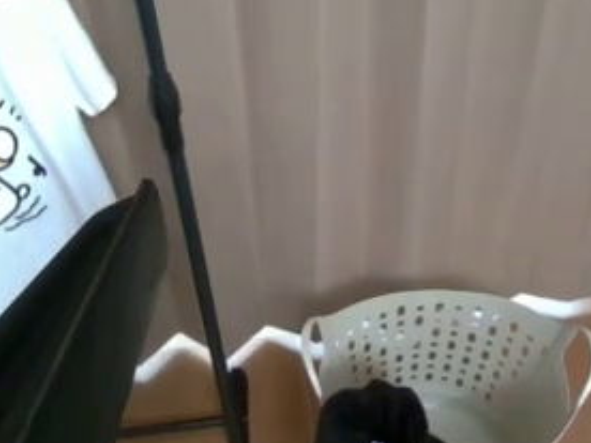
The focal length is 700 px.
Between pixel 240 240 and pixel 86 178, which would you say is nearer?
pixel 86 178

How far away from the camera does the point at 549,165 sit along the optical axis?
124.1cm

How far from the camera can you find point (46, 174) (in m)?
0.924

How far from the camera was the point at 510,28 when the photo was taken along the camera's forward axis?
1.038 m

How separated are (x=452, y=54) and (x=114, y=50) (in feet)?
1.632

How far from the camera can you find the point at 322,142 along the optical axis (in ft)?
3.732

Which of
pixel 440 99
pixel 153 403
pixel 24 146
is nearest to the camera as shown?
pixel 24 146

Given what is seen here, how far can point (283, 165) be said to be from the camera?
46.09 inches

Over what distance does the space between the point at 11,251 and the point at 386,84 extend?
582 millimetres

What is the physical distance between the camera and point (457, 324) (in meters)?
1.234

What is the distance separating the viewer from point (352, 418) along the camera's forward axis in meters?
0.969

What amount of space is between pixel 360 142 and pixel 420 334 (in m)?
0.374

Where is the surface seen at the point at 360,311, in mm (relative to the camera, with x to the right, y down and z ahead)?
(111, 151, 1173)

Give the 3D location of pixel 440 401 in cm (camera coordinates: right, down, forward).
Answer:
(28.8, 35.7, 135.9)

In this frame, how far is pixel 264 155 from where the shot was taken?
45.99 inches

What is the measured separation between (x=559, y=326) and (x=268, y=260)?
54.4 cm

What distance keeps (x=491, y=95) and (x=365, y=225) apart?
1.084 ft

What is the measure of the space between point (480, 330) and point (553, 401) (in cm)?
19.0

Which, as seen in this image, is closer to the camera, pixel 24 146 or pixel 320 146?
pixel 24 146

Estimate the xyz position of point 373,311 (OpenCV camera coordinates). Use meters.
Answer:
(0.135, 0.153, 1.188)

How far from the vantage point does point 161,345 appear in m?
1.495

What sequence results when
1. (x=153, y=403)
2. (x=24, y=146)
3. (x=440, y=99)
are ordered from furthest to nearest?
(x=153, y=403), (x=440, y=99), (x=24, y=146)

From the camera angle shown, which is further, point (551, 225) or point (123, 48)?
point (551, 225)
